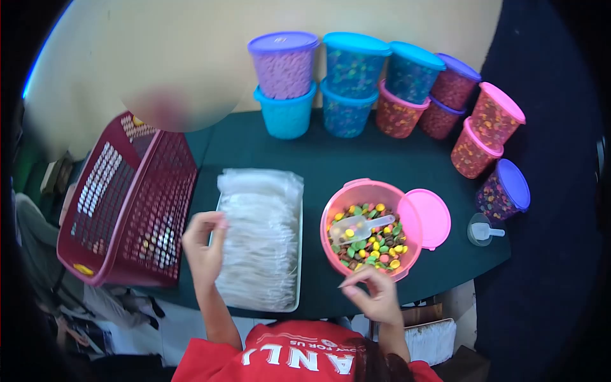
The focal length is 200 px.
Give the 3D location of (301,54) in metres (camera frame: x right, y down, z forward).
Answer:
(-0.025, -0.358, 0.451)

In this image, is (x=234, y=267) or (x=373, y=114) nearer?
(x=234, y=267)

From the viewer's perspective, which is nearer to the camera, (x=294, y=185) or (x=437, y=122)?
(x=294, y=185)

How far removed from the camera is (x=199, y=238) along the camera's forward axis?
22.3 centimetres

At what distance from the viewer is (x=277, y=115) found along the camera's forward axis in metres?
0.621

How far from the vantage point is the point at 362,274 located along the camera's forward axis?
0.236 metres

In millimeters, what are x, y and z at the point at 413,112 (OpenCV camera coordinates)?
(384, -270, 618)

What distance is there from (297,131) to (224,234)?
1.728 ft

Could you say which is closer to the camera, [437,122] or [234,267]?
[234,267]

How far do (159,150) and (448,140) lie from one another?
109.1cm

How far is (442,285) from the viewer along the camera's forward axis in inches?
33.91

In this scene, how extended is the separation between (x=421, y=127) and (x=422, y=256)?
0.721 meters

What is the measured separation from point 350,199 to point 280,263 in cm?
22.9

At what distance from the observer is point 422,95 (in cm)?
55.3

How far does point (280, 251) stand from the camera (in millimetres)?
408

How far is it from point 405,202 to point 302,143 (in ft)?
1.422

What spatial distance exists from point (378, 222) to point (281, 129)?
467mm

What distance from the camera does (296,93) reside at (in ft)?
1.827

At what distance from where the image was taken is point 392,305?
0.738 ft

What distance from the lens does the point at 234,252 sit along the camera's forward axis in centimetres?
40.0

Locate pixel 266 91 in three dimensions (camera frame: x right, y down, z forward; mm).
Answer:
(-140, -296, 559)
